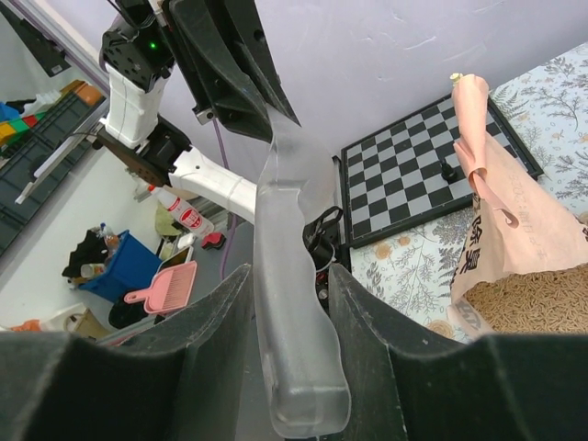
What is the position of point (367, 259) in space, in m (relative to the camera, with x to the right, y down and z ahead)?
(0.127, 0.060, 0.622)

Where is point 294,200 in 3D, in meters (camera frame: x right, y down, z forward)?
(0.000, -0.011, 0.174)

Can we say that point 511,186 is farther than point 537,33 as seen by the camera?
No

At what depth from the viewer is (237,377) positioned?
0.110 meters

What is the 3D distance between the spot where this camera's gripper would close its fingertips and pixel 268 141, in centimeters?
14.1

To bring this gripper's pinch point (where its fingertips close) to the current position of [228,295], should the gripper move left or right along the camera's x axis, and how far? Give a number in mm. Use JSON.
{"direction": "left", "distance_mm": 18}

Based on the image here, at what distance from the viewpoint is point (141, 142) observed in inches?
22.13

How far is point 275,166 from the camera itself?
185mm

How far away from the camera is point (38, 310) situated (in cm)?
201.3

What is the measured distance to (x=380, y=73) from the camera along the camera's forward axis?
29.05 inches

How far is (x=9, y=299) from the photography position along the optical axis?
192.4 cm

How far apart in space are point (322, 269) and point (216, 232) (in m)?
0.418

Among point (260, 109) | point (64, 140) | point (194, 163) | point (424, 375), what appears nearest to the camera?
point (424, 375)

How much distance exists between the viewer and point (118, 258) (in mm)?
2244

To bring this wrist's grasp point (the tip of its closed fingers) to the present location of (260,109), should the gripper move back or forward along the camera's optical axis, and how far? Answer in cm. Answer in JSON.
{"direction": "forward", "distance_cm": 9.7}

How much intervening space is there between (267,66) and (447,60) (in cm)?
59.8

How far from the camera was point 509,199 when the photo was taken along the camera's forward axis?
0.806 feet

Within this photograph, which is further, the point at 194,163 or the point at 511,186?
the point at 194,163

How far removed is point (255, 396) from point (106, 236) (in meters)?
2.108

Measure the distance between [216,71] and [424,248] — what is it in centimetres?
43.5

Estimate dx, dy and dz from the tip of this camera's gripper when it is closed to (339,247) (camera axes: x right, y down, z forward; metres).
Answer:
(0.085, 0.023, 0.518)

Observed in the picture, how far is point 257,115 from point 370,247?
0.423 metres

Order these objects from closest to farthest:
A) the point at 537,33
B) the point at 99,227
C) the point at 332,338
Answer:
1. the point at 332,338
2. the point at 537,33
3. the point at 99,227

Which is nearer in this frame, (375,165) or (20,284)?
(375,165)

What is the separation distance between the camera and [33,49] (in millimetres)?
687

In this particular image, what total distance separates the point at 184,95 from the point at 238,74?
596 millimetres

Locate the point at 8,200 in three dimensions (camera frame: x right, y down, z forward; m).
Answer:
(-1.648, -0.137, 2.058)
